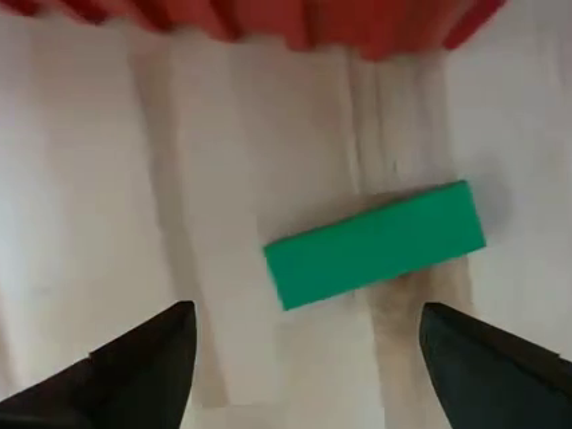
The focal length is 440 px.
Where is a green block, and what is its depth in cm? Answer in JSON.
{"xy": [419, 232], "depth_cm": 18.0}
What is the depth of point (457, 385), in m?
0.089
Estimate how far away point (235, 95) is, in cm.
19.4
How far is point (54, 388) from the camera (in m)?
0.064
